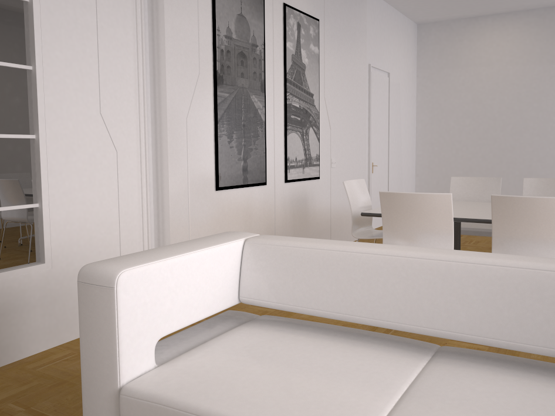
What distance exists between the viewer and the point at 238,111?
14.7ft

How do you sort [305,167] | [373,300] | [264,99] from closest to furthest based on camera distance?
[373,300] < [264,99] < [305,167]

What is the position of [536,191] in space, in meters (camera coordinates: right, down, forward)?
(2.39, -0.15, 4.81)

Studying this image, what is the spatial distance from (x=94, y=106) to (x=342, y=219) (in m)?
3.85

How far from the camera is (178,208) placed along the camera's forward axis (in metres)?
3.92

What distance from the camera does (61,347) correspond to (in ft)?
10.7

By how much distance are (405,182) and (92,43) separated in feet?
22.7

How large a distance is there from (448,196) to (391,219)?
1.39 feet

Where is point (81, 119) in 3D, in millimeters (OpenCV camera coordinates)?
(-1258, -566, 3330)

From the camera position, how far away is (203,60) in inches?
161

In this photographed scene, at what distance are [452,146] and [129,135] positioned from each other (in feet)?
23.4

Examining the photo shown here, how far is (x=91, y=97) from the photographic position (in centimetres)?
338

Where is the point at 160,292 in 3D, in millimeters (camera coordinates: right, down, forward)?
(-378, 273, 1688)

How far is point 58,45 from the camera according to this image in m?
3.16

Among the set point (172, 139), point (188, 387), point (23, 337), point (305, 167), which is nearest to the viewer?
point (188, 387)

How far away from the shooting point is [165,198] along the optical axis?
3853 millimetres

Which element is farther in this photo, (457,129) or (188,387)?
(457,129)

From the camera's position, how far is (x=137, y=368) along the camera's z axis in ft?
5.31

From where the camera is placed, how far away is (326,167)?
20.0 ft

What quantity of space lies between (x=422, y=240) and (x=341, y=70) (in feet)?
11.4

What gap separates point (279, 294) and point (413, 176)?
817 centimetres

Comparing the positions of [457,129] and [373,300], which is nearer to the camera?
[373,300]
